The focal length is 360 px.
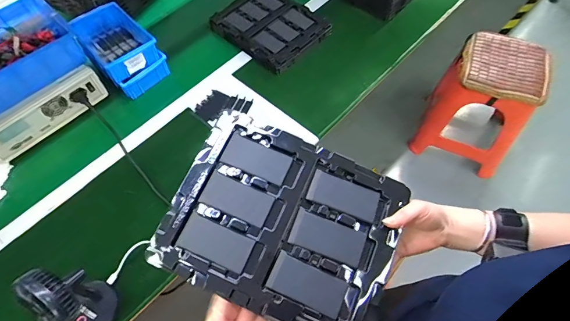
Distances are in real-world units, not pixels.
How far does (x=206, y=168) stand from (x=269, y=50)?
0.629 metres

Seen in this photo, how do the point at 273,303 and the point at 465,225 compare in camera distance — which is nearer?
the point at 273,303

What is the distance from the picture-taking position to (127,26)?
984 millimetres

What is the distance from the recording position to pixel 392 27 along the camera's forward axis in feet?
4.168

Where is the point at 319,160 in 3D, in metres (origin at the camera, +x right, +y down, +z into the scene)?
(0.045, 0.000, 0.475)

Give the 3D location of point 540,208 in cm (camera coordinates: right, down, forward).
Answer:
(134.3, 25.2, 188.8)

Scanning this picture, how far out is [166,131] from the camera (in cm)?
89.8

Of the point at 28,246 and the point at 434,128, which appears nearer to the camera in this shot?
the point at 28,246

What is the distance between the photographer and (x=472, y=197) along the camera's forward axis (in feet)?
6.265

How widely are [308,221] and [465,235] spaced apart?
20.6 cm

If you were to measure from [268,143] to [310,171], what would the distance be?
2.67 inches

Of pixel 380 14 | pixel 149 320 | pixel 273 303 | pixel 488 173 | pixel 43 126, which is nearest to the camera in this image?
pixel 273 303

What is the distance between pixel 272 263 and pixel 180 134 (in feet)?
1.846

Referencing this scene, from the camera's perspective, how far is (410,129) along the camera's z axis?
1739mm

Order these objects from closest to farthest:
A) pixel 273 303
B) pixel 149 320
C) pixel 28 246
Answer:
pixel 273 303, pixel 28 246, pixel 149 320

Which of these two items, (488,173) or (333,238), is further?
(488,173)

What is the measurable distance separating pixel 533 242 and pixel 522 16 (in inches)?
95.39

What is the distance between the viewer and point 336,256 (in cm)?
43.1

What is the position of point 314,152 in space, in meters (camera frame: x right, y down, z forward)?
(0.040, -0.010, 0.478)

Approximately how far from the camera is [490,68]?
4.746 feet

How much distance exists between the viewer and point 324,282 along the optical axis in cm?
42.1

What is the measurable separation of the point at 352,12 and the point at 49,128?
97.9 cm

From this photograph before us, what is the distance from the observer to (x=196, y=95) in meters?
0.958
